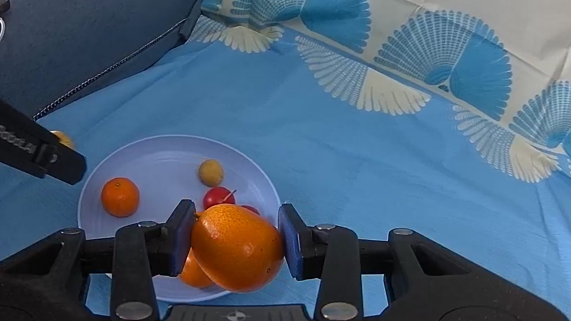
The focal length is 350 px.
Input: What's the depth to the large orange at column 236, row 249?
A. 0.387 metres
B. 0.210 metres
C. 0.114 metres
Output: C
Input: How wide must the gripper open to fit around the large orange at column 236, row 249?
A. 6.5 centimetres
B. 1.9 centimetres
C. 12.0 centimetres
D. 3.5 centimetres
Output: D
